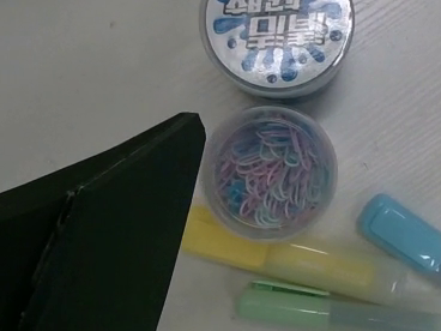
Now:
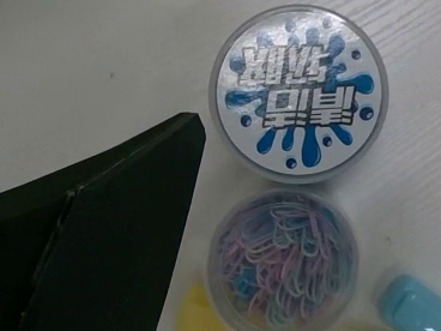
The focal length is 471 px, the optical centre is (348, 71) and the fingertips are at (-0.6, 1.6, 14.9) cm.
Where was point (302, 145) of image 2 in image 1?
[281, 63]
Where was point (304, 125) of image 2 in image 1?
[282, 46]
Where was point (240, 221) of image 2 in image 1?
[231, 142]
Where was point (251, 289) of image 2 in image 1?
[241, 197]
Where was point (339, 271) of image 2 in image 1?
[319, 182]
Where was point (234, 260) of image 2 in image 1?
[226, 176]
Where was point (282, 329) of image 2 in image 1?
[270, 227]
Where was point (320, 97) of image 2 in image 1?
[295, 22]
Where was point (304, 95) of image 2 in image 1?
[282, 21]
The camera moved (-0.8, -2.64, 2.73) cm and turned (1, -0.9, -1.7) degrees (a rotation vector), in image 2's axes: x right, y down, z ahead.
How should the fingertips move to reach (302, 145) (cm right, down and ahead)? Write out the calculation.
Match in image 1: (281, 63)
Lens distortion: small
Corrected for the turn = (281, 63) rotated by (-1, 0.9, 1.7) degrees = (289, 69)
Parallax in y = 69 - 145 = -76 px
Pixels from centre = 69 - 71 = -2 px
Depth = (focal length * move down - pixels from centre * move ahead) / parallax = (471 * (-2.64) - (-2) * 2.73) / (-76) = (-1243.44 - (-5.46)) / (-76) = -1237.98 / (-76) = 16.3 cm
Right of the camera = (x - centre x) * depth / focal length = (302 - 348) * 16.3 / 471 = -1.6 cm
Down from the camera = (y - centre y) * depth / focal length = (145 - 71) * 16.3 / 471 = 2.6 cm
Offset = (right, down, depth) - fingertips = (-1.6, 2.6, 16.3) - (-0.6, 1.6, 14.9) = (-1.0, 1.0, 1.4) cm
Is that point where the fingertips would close? maybe
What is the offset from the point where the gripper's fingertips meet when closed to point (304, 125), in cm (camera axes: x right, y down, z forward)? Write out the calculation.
Match in image 1: (282, 46)
Lens distortion: small
Corrected for the turn = (282, 46) rotated by (-1, 0.9, 1.7) degrees = (290, 52)
Parallax in y = 52 - 125 = -73 px
Pixels from centre = 52 - 71 = -19 px
Depth = (focal length * move down - pixels from centre * move ahead) / parallax = (471 * (-2.64) - (-19) * 2.73) / (-73) = (-1243.44 - (-51.87)) / (-73) = -1191.57 / (-73) = 16.3 cm
Right of the camera = (x - centre x) * depth / focal length = (304 - 348) * 16.3 / 471 = -1.5 cm
Down from the camera = (y - centre y) * depth / focal length = (125 - 71) * 16.3 / 471 = 1.9 cm
Offset = (right, down, depth) - fingertips = (-1.5, 1.9, 16.3) - (-0.6, 1.6, 14.9) = (-0.9, 0.3, 1.4) cm
Is that point where the fingertips would close? maybe
